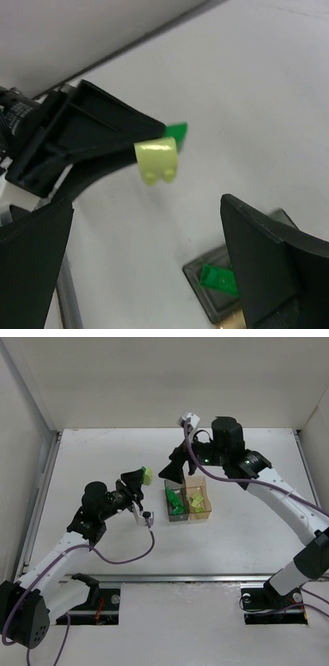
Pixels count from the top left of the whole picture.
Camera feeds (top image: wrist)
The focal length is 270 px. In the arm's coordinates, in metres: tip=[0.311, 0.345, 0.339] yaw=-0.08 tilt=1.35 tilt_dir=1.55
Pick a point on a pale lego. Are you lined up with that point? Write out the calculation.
Pale lego: at (158, 159)
Going straight down, the gripper lands at: (200, 266)
Offset right in the image: about -0.004 m
Offset up in the image: about 0.051 m
Image right, in the arm's axes = (cos(yaw), sin(yaw)) = (cos(-0.08), sin(-0.08)) = (0.997, -0.080)
Image up, in the arm's axes = (-sin(yaw), cos(yaw)) = (0.080, 0.997)
Move = offset right * image right + offset up * image up = -0.004 * (0.997, -0.080) + 0.051 * (0.080, 0.997) = (0.000, 0.051) m
Target = tip + move = (0.311, 0.345) + (0.000, 0.051) = (0.311, 0.396) m
Length of the move = sqrt(0.000^2 + 0.051^2) = 0.051 m
Lined up (within 0.02 m)? 0.051 >= 0.02, so no
